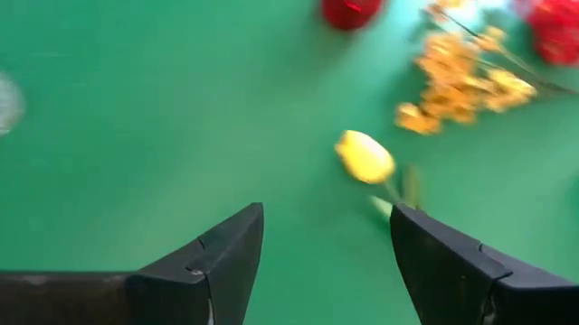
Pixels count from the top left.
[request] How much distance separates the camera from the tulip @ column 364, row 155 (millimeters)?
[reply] 257 millimeters
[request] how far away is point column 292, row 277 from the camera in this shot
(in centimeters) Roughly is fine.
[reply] 25 centimeters
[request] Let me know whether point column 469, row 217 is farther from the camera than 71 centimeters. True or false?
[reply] false
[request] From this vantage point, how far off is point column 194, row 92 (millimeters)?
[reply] 258 millimeters
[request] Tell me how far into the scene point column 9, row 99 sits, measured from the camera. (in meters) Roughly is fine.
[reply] 0.22 meters
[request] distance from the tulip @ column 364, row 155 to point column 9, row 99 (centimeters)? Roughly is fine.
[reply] 28 centimeters
